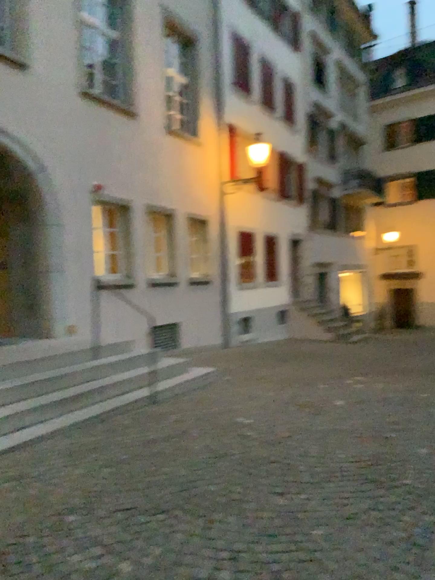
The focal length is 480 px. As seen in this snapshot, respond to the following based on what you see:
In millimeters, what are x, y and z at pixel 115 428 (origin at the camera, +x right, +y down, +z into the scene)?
(-958, 1370, 4594)

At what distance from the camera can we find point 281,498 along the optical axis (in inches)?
127

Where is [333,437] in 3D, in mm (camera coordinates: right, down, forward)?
(1087, 1434, 4523)

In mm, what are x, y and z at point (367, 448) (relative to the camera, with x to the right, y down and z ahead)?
(1313, 1439, 4227)

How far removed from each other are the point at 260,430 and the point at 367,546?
2.09 meters

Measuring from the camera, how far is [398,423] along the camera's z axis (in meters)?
4.91

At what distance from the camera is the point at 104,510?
2992mm

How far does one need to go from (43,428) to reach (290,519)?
2.48m

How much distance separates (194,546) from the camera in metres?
2.62

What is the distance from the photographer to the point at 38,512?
2932 millimetres

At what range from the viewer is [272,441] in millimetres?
4398

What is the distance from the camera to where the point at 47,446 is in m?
4.05

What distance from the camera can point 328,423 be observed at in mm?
4941

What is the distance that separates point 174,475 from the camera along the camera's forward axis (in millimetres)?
3562
